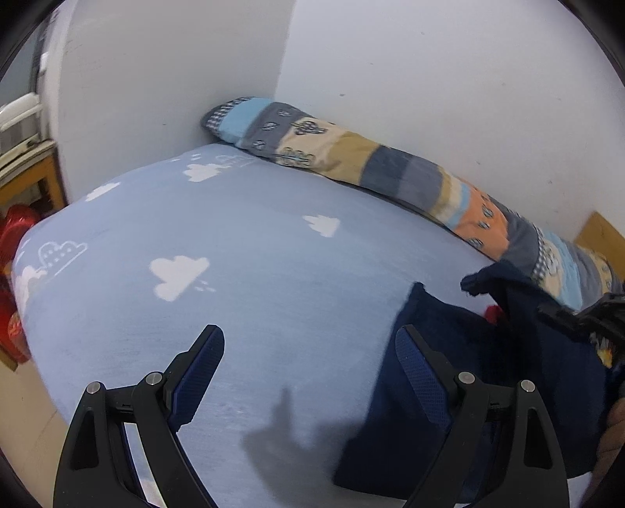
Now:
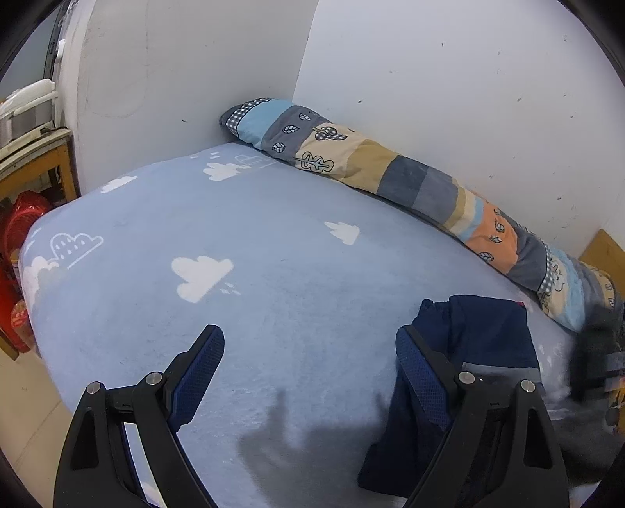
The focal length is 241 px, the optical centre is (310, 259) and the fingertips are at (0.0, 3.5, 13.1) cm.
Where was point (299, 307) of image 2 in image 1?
[274, 302]
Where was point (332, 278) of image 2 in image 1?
[309, 272]
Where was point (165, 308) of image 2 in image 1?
[143, 308]
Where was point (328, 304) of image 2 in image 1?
[304, 298]
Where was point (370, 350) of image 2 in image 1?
[345, 343]
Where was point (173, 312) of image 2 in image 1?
[152, 312]
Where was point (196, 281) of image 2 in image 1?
[172, 281]
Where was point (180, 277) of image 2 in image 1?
[158, 277]
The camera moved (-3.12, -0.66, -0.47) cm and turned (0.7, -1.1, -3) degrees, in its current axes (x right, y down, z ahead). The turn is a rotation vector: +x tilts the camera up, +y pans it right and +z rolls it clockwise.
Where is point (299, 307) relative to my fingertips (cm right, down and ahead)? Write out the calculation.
In image 1: (274, 302)
Lens distortion: small
Corrected for the turn = (274, 302) rotated by (-0.7, 1.1, 3) degrees = (276, 303)
Disparity in x = 276 − 299 = -23 px
Pixels from centre = 276 − 310 = -34 px
Depth = (focal length × move right − pixels from centre × move ahead) ÷ disparity = (241 × (-3.12) − (-34) × (-0.47)) ÷ (-23) = (-751.92 − 15.98) ÷ (-23) = -767.9 ÷ (-23) = 33.4 cm
Right of the camera = (x − centre x) × depth ÷ focal length = (299 − 310) × 33.4 ÷ 241 = -1.5 cm
Down from the camera = (y − centre y) × depth ÷ focal length = (307 − 259) × 33.4 ÷ 241 = 6.7 cm
Offset = (right, down, depth) − fingertips = (-1.5, 6.7, 33.4) − (0.0, 3.5, 13.1) = (-1.5, 3.2, 20.3) cm
Is that point where the fingertips would close? no
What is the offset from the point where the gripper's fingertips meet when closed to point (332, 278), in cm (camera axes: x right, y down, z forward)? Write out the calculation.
In image 1: (309, 272)
Lens distortion: small
Corrected for the turn = (309, 272) rotated by (-0.7, 1.1, 3) degrees = (313, 275)
Disparity in x = 313 − 332 = -19 px
Pixels from centre = 313 − 310 = 3 px
Depth = (focal length × move right − pixels from centre × move ahead) ÷ disparity = (241 × (-3.12) − 3 × (-0.47)) ÷ (-19) = (-751.92 − (-1.41)) ÷ (-19) = -750.51 ÷ (-19) = 39.5 cm
Right of the camera = (x − centre x) × depth ÷ focal length = (332 − 310) × 39.5 ÷ 241 = 3.6 cm
Down from the camera = (y − centre y) × depth ÷ focal length = (278 − 259) × 39.5 ÷ 241 = 3.1 cm
Offset = (right, down, depth) − fingertips = (3.6, 3.1, 39.5) − (0.0, 3.5, 13.1) = (3.6, -0.4, 26.4) cm
Is that point where the fingertips would close? no
